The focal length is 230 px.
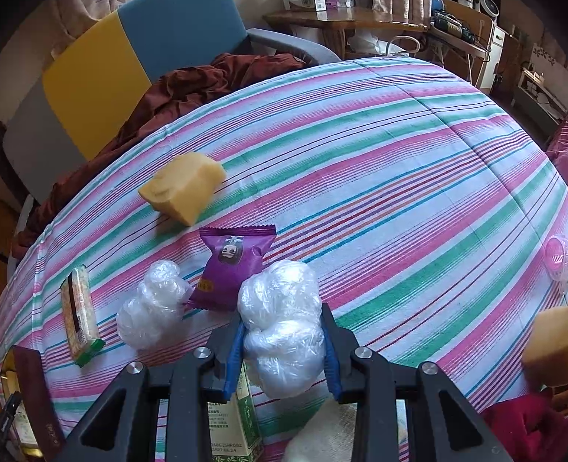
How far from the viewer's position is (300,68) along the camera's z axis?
397 millimetres

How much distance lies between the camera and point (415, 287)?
137 millimetres

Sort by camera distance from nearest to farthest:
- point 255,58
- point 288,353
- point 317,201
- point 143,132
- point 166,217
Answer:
point 288,353 < point 317,201 < point 166,217 < point 143,132 < point 255,58

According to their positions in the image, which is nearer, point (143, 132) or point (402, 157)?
point (402, 157)

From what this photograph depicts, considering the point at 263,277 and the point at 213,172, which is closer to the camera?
the point at 263,277

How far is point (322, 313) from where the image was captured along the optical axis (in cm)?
10.3

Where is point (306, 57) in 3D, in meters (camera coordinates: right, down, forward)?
(0.051, -0.388, 0.400)

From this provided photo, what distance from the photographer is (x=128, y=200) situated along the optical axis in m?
0.233

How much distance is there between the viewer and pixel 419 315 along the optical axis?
12.7cm

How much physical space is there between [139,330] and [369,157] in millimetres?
241

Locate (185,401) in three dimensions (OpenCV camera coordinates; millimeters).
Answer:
(-29, 49, 48)

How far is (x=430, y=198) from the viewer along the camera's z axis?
0.169 metres

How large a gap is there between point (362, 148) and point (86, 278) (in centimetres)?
33.2

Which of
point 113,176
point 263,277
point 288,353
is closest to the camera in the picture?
point 288,353

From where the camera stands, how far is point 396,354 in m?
0.118

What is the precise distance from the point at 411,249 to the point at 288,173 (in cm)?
12.3

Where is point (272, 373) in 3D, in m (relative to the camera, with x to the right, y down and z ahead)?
(-0.004, 0.057, 0.079)

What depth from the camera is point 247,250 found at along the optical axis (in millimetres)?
143

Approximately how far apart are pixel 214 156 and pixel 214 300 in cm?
16.2

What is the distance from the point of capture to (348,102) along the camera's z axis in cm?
24.8

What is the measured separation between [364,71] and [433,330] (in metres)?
0.370

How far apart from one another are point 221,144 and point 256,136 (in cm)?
4.1

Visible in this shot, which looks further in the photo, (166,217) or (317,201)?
(166,217)
